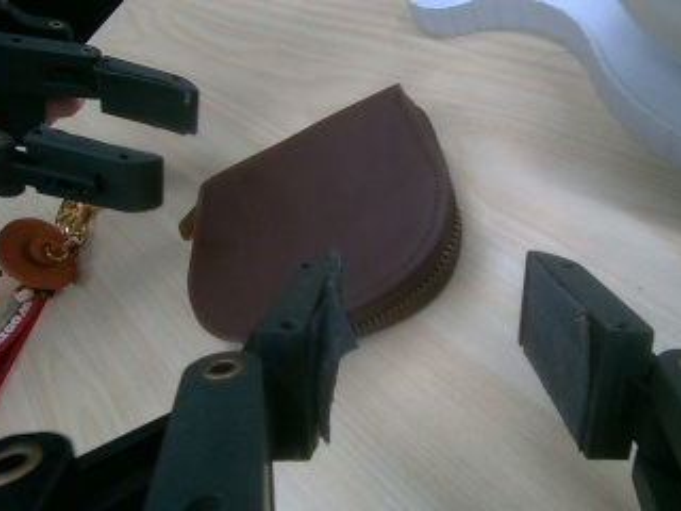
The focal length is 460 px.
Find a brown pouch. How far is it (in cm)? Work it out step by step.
Location: (345, 192)
Edge pixels: (193, 304), (448, 176)
Span in the image = sqrt((448 - 193)^2 + (304 - 176)^2) = 285 px
True span: about 10.4 cm
Depth = focal length * true span / span in the image = 460 * 10.4 / 285 = 16.8 cm
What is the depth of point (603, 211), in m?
0.152
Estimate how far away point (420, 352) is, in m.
0.159
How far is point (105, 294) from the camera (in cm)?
24.0
